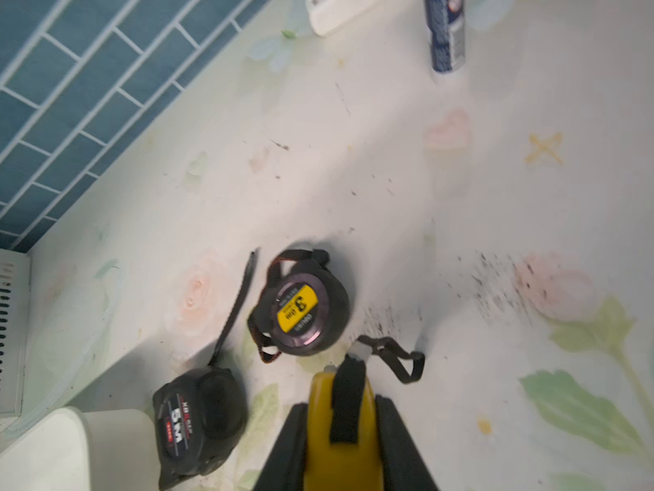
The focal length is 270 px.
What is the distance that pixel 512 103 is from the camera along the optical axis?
20.8cm

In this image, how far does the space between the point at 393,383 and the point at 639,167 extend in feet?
0.650

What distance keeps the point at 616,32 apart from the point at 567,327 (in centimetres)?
19.8

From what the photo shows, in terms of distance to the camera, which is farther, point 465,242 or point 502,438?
point 465,242

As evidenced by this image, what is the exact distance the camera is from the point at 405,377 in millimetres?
181

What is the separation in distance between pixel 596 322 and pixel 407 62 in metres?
0.244

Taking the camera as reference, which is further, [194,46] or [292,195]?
[194,46]

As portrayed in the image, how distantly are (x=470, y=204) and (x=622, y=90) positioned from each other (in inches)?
4.52

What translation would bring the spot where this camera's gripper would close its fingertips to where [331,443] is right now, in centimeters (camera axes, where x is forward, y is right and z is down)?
(-2.8, -0.3, -0.9)

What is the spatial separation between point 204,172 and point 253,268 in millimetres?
157

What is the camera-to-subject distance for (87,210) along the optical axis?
1.516 ft

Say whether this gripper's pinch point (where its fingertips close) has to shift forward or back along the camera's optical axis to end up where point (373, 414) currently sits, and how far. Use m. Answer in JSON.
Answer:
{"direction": "back", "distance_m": 0.021}

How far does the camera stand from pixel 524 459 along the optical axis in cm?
14.6

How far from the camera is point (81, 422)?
0.725 feet

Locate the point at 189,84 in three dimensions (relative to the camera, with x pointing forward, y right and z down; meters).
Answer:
(0.436, -0.210, -0.228)

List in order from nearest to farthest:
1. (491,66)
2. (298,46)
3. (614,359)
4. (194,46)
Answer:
(614,359) < (491,66) < (298,46) < (194,46)

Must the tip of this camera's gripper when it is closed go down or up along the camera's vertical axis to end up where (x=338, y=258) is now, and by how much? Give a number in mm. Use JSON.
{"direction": "up", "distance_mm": 43}

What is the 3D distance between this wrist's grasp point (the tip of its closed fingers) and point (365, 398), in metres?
0.025

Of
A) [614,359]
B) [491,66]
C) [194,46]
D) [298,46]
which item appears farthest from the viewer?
[194,46]

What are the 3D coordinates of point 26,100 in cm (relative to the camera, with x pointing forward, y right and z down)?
(39.4, -40.8, -18.2)

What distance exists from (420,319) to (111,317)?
1.234 ft

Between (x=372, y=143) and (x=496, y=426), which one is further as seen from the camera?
(x=372, y=143)

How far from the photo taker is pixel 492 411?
15.9 cm

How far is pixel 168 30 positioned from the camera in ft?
1.324

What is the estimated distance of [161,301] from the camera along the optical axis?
31.9cm

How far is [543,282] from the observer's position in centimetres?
16.7

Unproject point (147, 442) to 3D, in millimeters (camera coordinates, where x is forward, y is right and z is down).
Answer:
(246, -161, 164)
